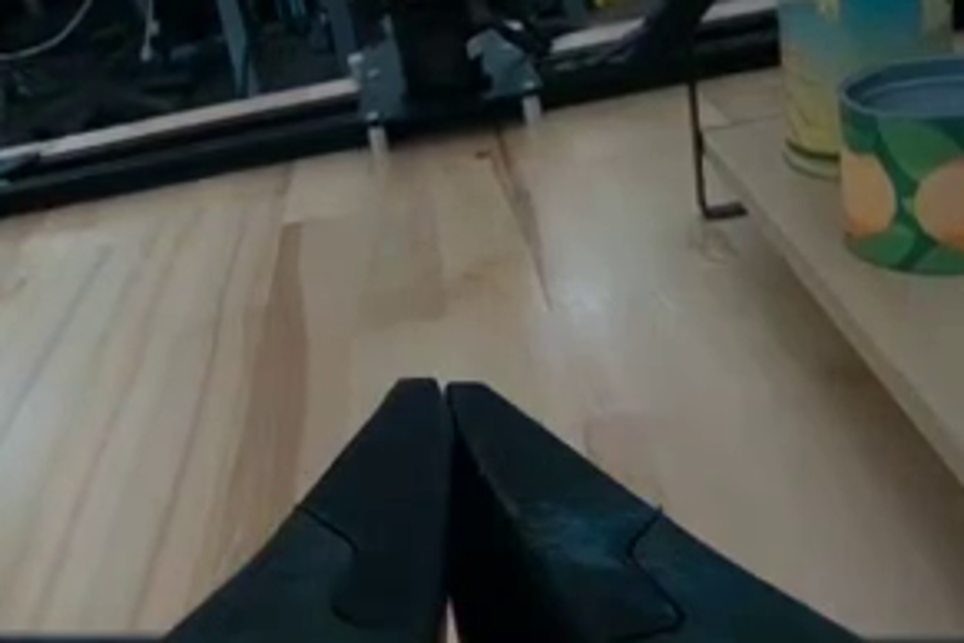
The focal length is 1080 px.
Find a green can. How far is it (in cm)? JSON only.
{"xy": [942, 114], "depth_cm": 34.3}
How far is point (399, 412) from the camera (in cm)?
9.4
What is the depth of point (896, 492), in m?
0.326
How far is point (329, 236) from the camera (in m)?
0.619
